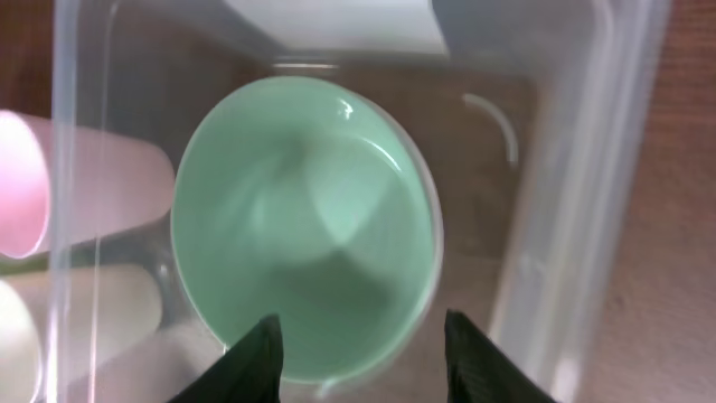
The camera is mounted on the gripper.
(1) Looking down the gripper's axis, how far ahead of the tips is the white label seen at (337, 24) in cm? Digits only.
Solution: 7.9
(2) How much left-right adjustment before the fingers are lined up with the green bowl seen at (303, 225) in cm?
Solution: left 2.6
(3) If I wanted my jaws lined up with the white label seen at (337, 24), how far would I slide sideways in cm?
Solution: left 0.7
(4) Please estimate how far the green bowl seen at (303, 225) lies ahead of the gripper tips along its pointing axis. Report lengths in cm. Digits only.
Solution: 9.1
(5) Would you say the end effector should go up or down, in its camera view, to point directly at the white label seen at (337, 24)?
Solution: up
